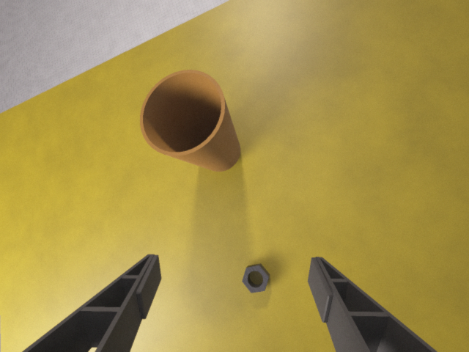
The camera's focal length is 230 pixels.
Gripper pointing at the nut located at <250, 283> with under 0.049m of offset from its axis? Reply YES or NO. NO
Horizontal alignment with the cup located at <190, 121> requires moving which way, left or right? left
With respect to the gripper, is the spot at <349, 22> located on the left or on the right? right
teleop check: sideways distance from claw to the spot at <368, 172>? (in m) A rough figure will do. right 0.15m
